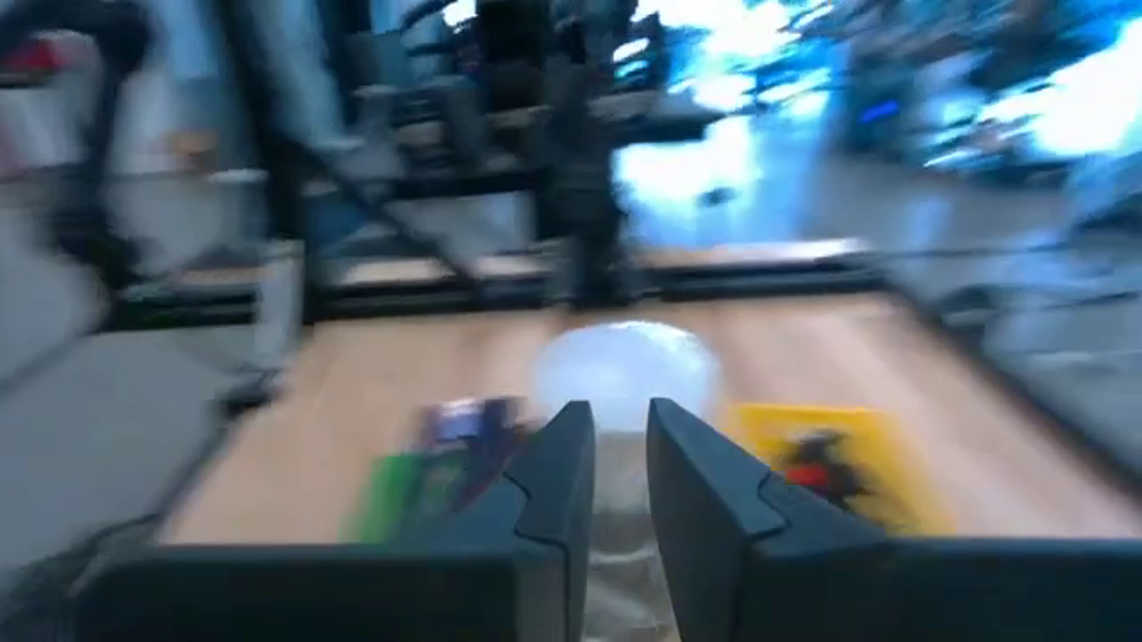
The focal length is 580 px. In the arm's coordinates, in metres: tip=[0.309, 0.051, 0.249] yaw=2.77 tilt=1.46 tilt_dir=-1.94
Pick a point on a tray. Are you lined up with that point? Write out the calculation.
Tray: pixel (880, 444)
Going straight down, the gripper lands: below the image
Error right in the image ~ 0.208 m
Error up in the image ~ 0.246 m
Image right, in the arm's axes = (cos(yaw), sin(yaw)) = (cos(2.77), sin(2.77)) = (-0.932, 0.363)
Image up, in the arm's axes = (-sin(yaw), cos(yaw)) = (-0.363, -0.932)
Move = error right * image right + error up * image up = 0.208 * (-0.932, 0.363) + 0.246 * (-0.363, -0.932) = (-0.283, -0.154) m
New position = tip + move = (0.309, 0.051) + (-0.283, -0.154) = (0.026, -0.103) m
Length of the move = sqrt((-0.283)**2 + (-0.154)**2) = 0.322 m
Lined up (within 0.02 m)? 0.322 >= 0.02, so no
